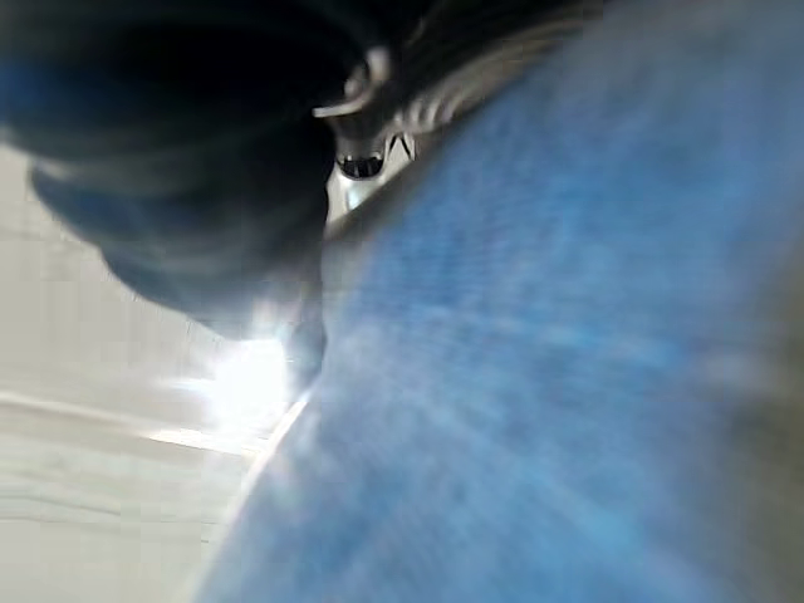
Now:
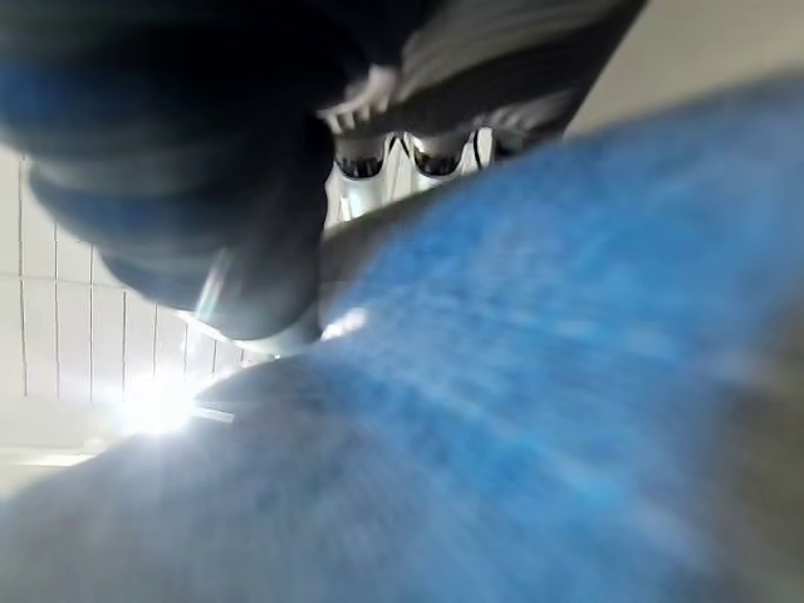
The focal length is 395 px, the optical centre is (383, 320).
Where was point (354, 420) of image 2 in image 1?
moved
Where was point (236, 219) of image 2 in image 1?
on the gripper
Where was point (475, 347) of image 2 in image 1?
moved
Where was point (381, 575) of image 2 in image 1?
out of view
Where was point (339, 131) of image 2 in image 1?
on the gripper
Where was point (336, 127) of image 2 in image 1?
on the gripper
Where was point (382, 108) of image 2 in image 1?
on the gripper
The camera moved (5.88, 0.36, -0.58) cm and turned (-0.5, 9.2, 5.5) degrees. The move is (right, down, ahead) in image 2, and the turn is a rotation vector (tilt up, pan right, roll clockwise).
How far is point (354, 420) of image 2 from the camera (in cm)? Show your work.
In image 1: it moved, so can't triangulate
Depth ≈ 6.2 cm
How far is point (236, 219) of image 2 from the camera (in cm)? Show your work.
In image 1: it moves with the camera, so can't triangulate
Depth ≈ 7.9 cm
